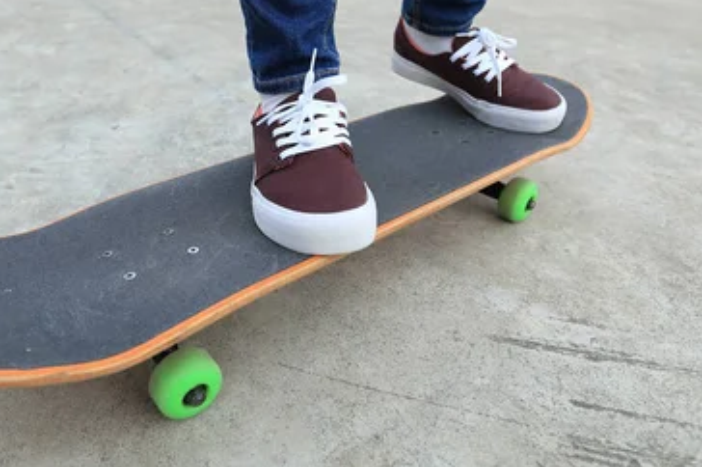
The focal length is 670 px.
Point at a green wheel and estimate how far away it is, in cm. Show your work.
Pixel: (184, 383)
Opposite edges: (157, 408), (211, 357)
Span in pixels = sqrt((211 - 157)^2 + (408 - 357)^2) = 74 px
Real span ≈ 5.6 cm
Distance from the camera = focal length * real span / span in pixels = 670 * 5.6 / 74 = 50.7 cm
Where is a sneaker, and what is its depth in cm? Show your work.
Pixel: (311, 174)
Opposite edges: (311, 66), (326, 253)
Span in pixels = sqrt((326 - 311)^2 + (253 - 66)^2) = 188 px
Real span ≈ 16.6 cm
Distance from the camera = focal length * real span / span in pixels = 670 * 16.6 / 188 = 59.2 cm
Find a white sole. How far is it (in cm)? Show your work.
Pixel: (486, 109)
Opposite edges: (392, 64), (556, 128)
Span in pixels = sqrt((556 - 392)^2 + (128 - 64)^2) = 176 px
Real span ≈ 20.8 cm
Distance from the camera = focal length * real span / span in pixels = 670 * 20.8 / 176 = 79.2 cm
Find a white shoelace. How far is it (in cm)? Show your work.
Pixel: (309, 118)
Opposite edges: (282, 157), (342, 76)
Span in pixels = sqrt((342 - 282)^2 + (157 - 76)^2) = 101 px
Real span ≈ 9.3 cm
Distance from the camera = focal length * real span / span in pixels = 670 * 9.3 / 101 = 61.7 cm
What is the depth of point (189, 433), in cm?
51.4
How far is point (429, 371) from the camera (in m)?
0.566
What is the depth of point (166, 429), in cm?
51.7
